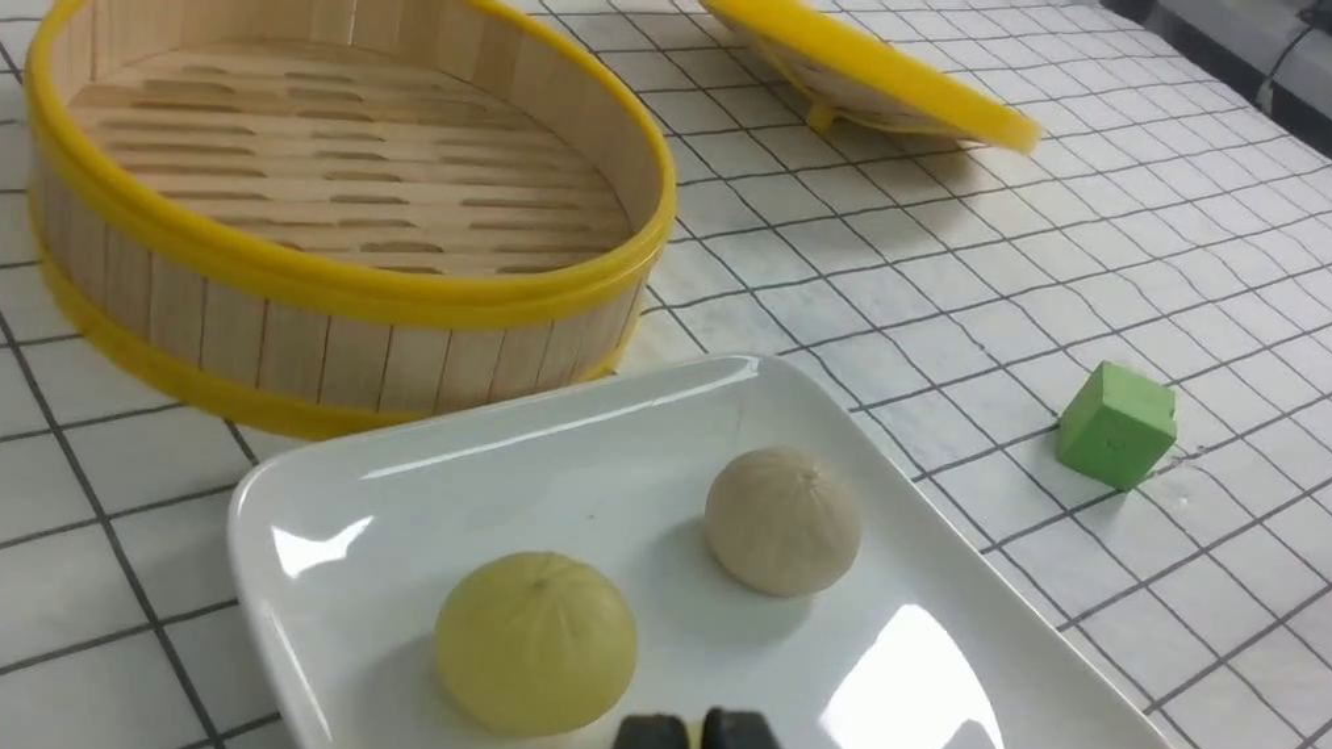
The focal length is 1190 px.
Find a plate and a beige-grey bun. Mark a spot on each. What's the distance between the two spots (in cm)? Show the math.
Plate: pixel (391, 524), depth ≈ 36.2 cm
Beige-grey bun: pixel (784, 519), depth ≈ 36.9 cm
Gap across the image ≈ 12.1 cm
Depth gap = 36.9 − 36.2 = 0.7 cm
Straight-line distance = √(gap across the image² + depth gap²) = √(12.1² + 0.7²) = 12.1 cm
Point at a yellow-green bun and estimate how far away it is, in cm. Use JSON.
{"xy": [537, 640], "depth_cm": 30.3}
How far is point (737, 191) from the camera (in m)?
0.602
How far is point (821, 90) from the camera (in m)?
0.616
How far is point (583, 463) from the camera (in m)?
0.411
